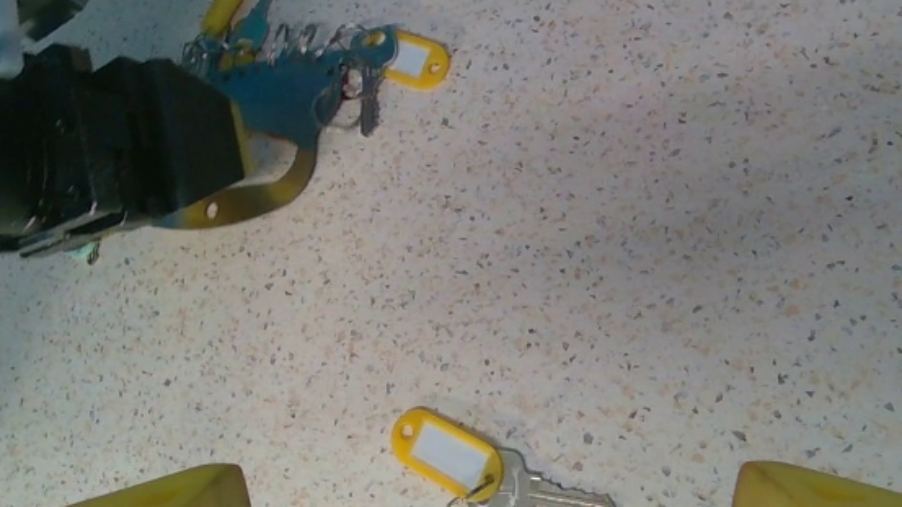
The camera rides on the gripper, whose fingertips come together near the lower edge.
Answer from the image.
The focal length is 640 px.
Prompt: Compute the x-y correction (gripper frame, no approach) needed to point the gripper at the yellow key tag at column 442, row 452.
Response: left 1.6 centimeters and down 10.0 centimeters

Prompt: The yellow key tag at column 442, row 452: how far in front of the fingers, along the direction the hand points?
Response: 11.5 centimeters

